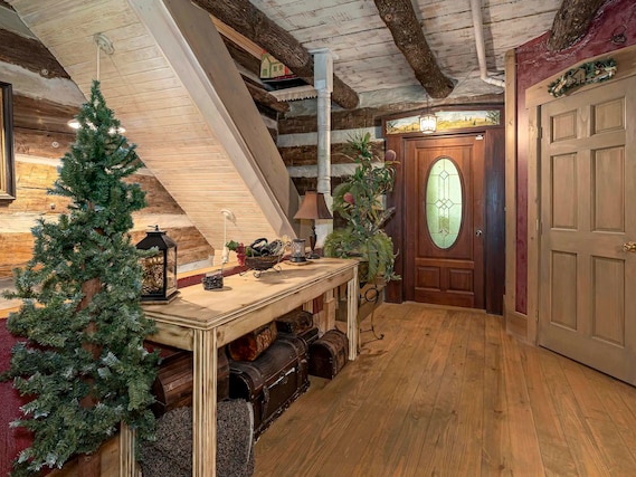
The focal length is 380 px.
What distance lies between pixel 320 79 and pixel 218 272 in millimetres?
2155

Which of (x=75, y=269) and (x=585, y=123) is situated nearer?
(x=75, y=269)

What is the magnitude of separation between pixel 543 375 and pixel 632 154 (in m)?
1.64

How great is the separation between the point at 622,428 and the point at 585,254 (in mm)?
1273

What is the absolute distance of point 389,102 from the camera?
182 inches

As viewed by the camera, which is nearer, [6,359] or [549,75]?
[6,359]

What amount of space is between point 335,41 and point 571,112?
2.01 m

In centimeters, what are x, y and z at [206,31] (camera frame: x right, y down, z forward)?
(-70, -129, 242)

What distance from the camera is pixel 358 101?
4.76 m

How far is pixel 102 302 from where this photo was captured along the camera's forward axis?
140 cm

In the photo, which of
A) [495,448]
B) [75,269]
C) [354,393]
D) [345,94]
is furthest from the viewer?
[345,94]

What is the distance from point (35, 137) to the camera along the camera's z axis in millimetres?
2239

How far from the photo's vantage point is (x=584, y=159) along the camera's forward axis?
9.20 ft

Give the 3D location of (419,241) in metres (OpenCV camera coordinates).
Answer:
(1.27, 0.04, 4.70)

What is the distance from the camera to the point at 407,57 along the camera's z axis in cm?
332

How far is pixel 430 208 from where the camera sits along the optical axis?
465cm

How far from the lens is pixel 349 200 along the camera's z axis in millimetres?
3618

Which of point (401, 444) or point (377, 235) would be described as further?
point (377, 235)

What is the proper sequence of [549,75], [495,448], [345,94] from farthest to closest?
[345,94] → [549,75] → [495,448]

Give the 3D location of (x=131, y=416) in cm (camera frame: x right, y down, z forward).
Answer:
(-72, 69, 152)

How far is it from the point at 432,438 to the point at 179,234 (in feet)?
8.22

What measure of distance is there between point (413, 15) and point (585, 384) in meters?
2.84

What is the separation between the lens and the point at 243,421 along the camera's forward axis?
1.76m
